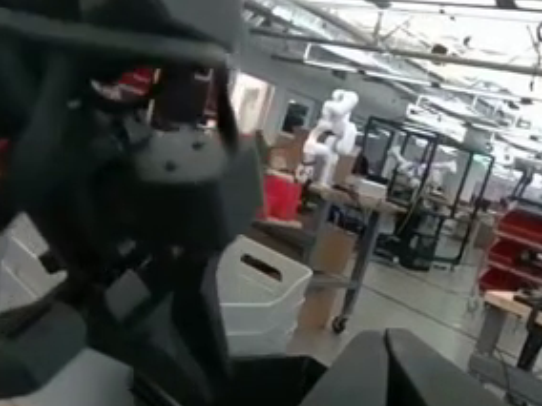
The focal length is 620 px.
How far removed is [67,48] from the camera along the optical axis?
0.777 feet

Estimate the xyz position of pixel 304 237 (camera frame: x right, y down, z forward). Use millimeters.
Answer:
(200, 202, 3563)

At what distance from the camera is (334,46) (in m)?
5.03

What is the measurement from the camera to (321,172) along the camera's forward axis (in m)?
3.42

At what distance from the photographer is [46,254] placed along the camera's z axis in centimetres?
29.6

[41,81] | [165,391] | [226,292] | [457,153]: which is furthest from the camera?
[457,153]

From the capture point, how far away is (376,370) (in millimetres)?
84

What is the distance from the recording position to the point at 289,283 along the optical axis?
0.48 m

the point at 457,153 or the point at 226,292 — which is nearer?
the point at 226,292

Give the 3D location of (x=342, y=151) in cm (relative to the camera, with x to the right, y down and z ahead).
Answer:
(40.5, -28.2, 343.5)

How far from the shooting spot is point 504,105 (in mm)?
4880

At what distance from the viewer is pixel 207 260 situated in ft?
1.00

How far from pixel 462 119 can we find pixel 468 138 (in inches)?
6.40

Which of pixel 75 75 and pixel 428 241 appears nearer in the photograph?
pixel 75 75

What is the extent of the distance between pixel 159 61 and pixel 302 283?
266 mm

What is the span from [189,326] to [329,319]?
11.871 ft

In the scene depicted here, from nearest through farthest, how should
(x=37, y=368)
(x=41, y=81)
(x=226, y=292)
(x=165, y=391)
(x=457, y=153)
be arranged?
(x=37, y=368) → (x=41, y=81) → (x=165, y=391) → (x=226, y=292) → (x=457, y=153)

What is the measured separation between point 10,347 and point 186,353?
0.10 metres

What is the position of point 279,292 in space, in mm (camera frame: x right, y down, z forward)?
(8, 71, 485)

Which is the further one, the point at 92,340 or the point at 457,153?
the point at 457,153

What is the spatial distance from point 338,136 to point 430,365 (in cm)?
337.4

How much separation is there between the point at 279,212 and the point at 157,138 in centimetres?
288.7

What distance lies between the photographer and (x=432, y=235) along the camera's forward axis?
512.7 centimetres
